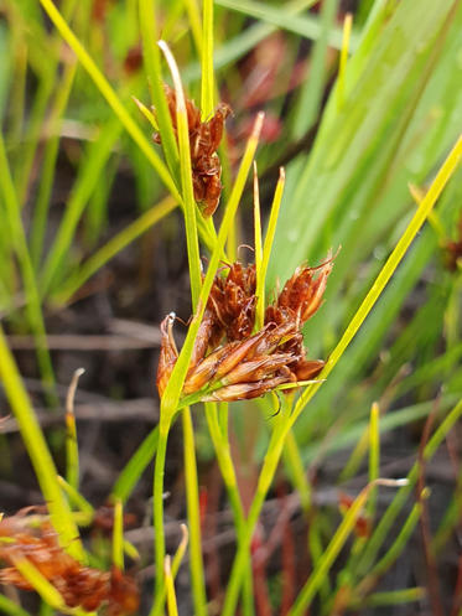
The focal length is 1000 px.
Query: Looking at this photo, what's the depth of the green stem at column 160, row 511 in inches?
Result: It's roughly 3.1 inches from the lens.
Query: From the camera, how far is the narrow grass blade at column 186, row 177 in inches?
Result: The narrow grass blade at column 186, row 177 sits about 2.6 inches away.
